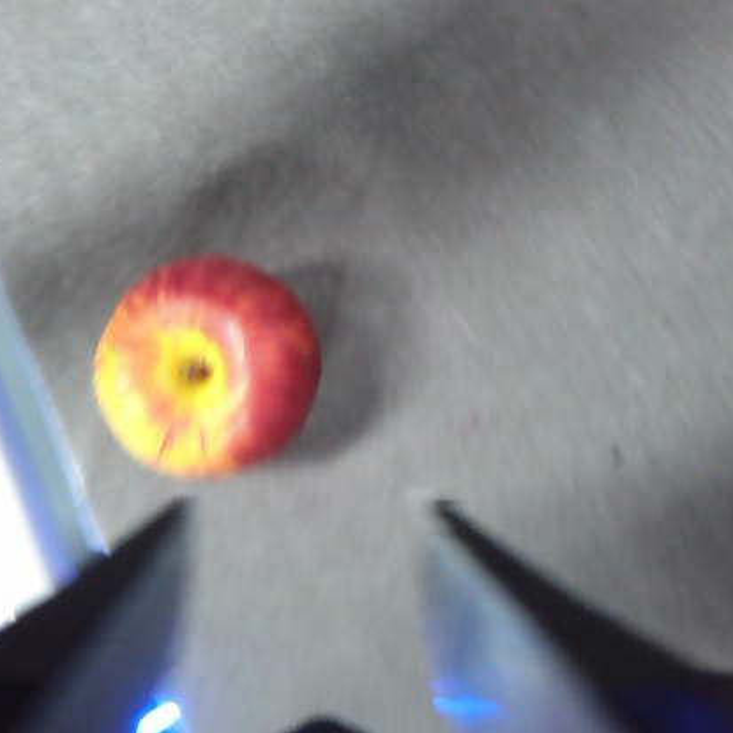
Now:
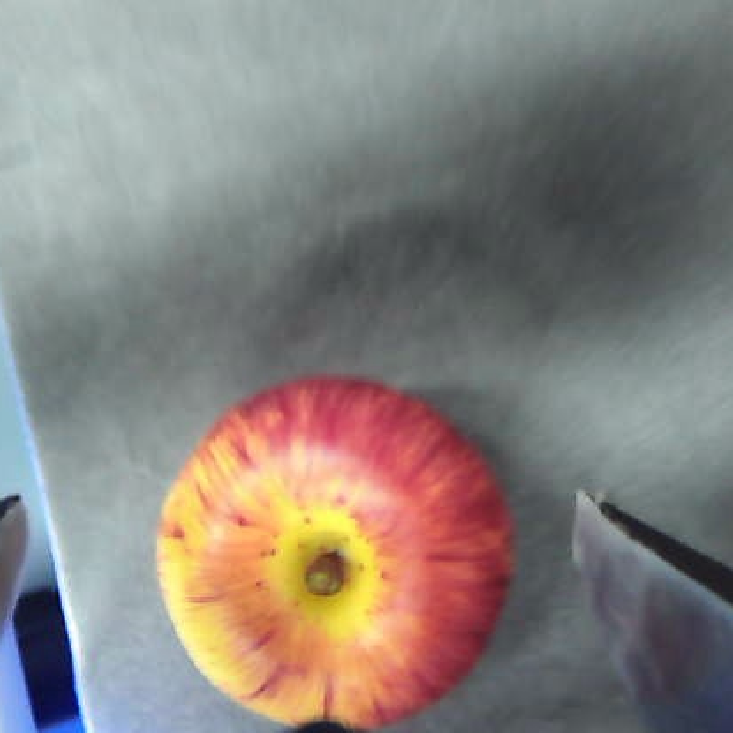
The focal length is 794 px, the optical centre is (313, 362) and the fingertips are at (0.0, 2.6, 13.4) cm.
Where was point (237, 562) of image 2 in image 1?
[136, 371]
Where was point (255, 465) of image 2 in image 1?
[140, 313]
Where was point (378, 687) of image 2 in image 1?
[233, 432]
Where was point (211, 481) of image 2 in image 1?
[117, 327]
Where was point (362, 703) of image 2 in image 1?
[225, 443]
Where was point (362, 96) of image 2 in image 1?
[216, 71]
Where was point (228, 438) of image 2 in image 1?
[125, 302]
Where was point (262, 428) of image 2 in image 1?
[141, 291]
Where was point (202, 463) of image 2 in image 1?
[113, 320]
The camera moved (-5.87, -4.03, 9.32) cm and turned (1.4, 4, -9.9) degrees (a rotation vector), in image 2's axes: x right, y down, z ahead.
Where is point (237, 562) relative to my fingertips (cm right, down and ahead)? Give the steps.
In image 1: (136, 371)
Lens distortion: small
With the camera's turn undone = (136, 371) rotated by (-1.4, -4, 9.9) degrees = (76, 355)
Parallax in y = 355 - 562 = -207 px
Pixels from centre = 355 - 362 = -7 px
Depth = (focal length × move down - pixels from centre × move ahead) / parallax = (794 × (-4.03) - (-7) × 9.32) / (-207) = (-3199.82 - (-65.24)) / (-207) = -3134.58 / (-207) = 15.1 cm
Right of the camera = (x - centre x) × depth / focal length = (237 - 313) × 15.1 / 794 = -1.4 cm
Down from the camera = (y - centre y) × depth / focal length = (562 - 362) × 15.1 / 794 = 3.8 cm
From the fingertips = (right, down, depth) - fingertips = (-1.4, 3.8, 15.1) - (0.0, 2.6, 13.4) = (-1.4, 1.2, 1.7) cm
Between the fingers? maybe
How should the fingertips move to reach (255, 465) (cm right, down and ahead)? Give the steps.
In image 1: (140, 313)
Lens distortion: small
With the camera's turn undone = (140, 313) rotated by (-1.4, -4, 9.9) degrees = (91, 297)
Parallax in y = 297 - 465 = -168 px
Pixels from centre = 297 - 362 = -65 px
Depth = (focal length × move down - pixels from centre × move ahead) / parallax = (794 × (-4.03) - (-65) × 9.32) / (-168) = (-3199.82 - (-605.8)) / (-168) = -2594.02 / (-168) = 15.4 cm
Right of the camera = (x - centre x) × depth / focal length = (255 - 313) × 15.4 / 794 = -1.1 cm
Down from the camera = (y - centre y) × depth / focal length = (465 - 362) × 15.4 / 794 = 2.0 cm
From the fingertips = (right, down, depth) - fingertips = (-1.1, 2.0, 15.4) - (0.0, 2.6, 13.4) = (-1.1, -0.6, 2.0) cm
Between the fingers? no
